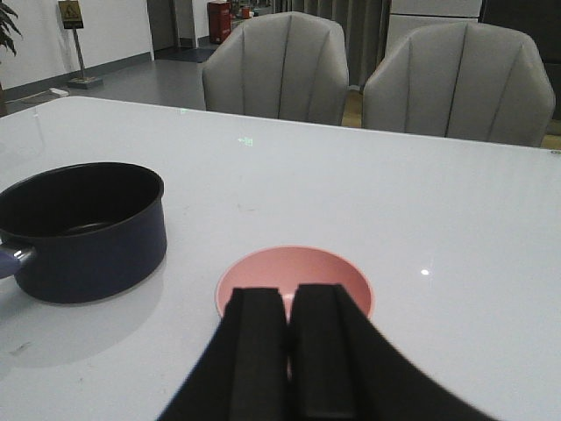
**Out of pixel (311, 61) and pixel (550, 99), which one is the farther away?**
pixel (311, 61)

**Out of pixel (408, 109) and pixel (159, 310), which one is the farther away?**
pixel (408, 109)

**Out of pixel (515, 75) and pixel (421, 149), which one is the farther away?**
pixel (515, 75)

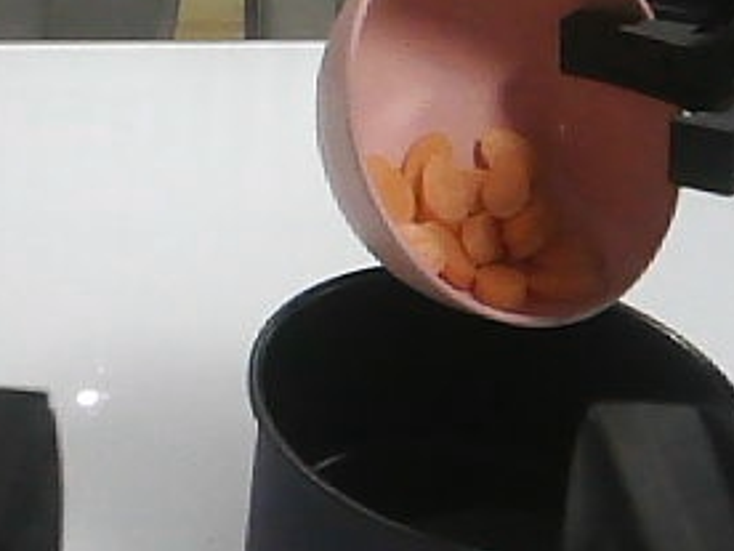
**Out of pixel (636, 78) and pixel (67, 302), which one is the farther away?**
pixel (67, 302)

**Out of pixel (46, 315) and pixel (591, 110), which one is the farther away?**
pixel (46, 315)

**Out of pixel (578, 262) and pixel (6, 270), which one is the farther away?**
pixel (6, 270)

